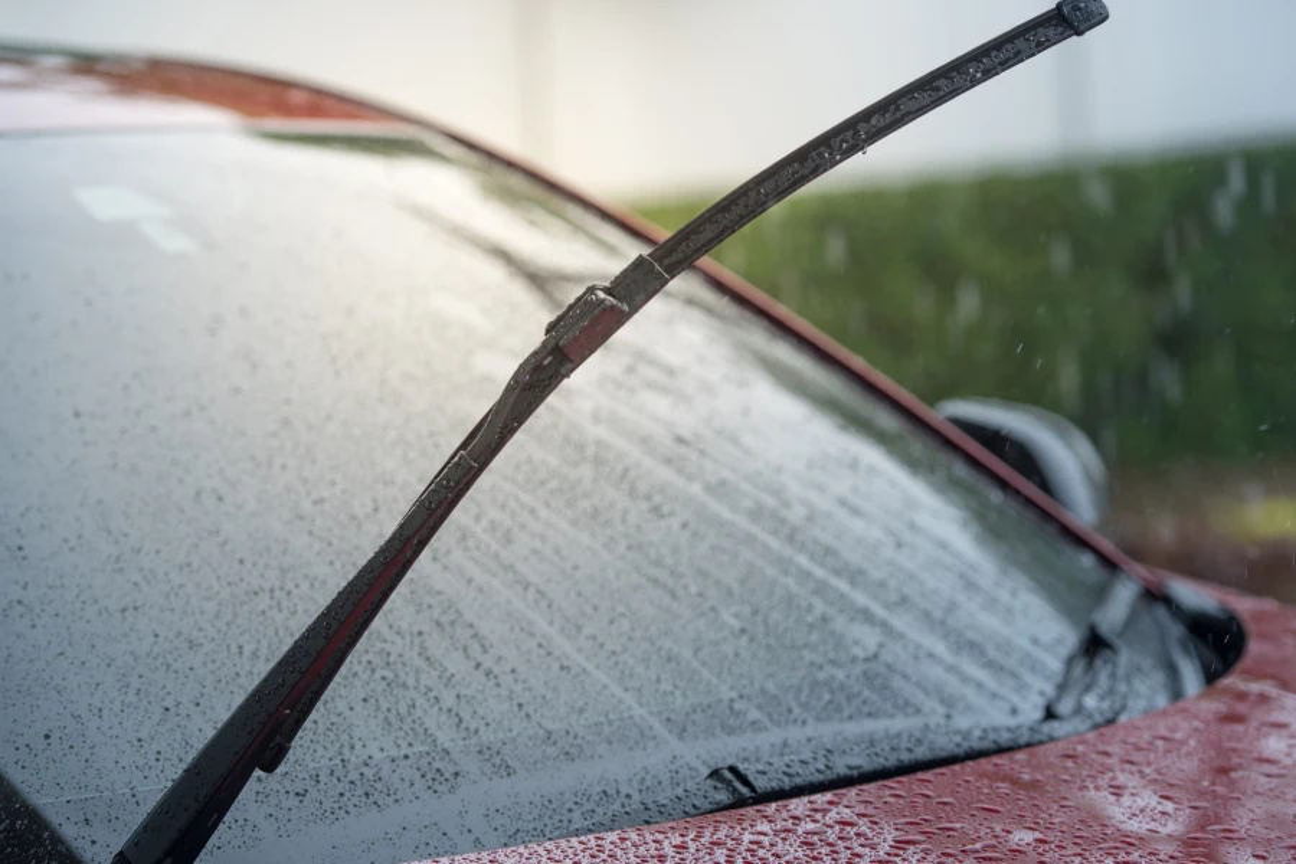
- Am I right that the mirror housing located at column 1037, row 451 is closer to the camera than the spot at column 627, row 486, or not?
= Nope
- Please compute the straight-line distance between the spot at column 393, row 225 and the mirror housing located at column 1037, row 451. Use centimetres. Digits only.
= 74.9
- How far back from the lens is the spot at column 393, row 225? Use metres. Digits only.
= 2.026
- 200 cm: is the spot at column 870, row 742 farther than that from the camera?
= Nope
